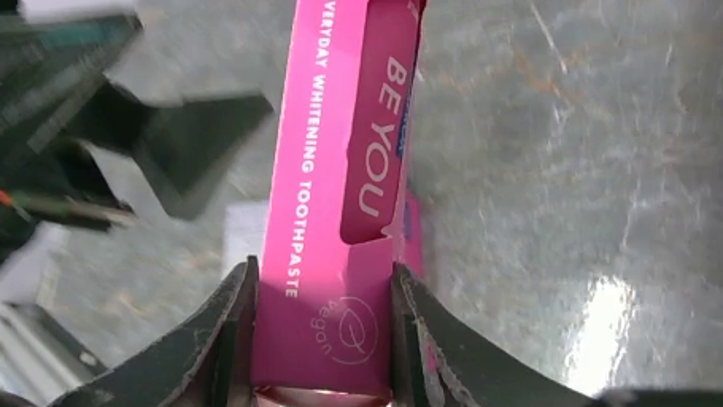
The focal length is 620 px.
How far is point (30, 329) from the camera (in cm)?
65.8
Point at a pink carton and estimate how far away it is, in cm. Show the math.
Position in the image: (337, 212)
Endpoints: (285, 98), (407, 113)
Size in the image = √((407 - 285)² + (113 - 98)²) = 123 px
Physical size ≈ 2.8 cm
Distance from the camera = focal length × physical size / size in the image = 620 × 2.8 / 123 = 14.1 cm
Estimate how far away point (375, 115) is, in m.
0.14
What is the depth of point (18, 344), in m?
0.67
